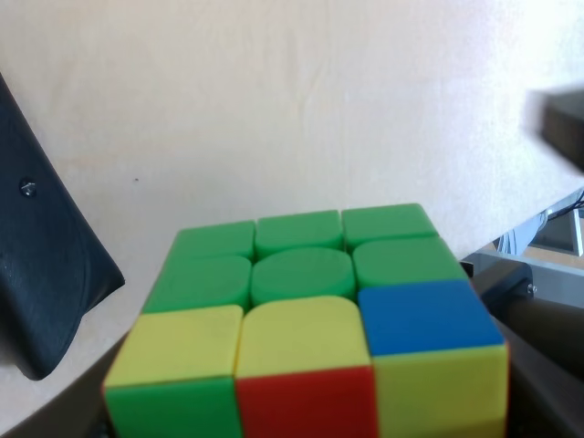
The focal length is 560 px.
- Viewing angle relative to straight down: 40 degrees
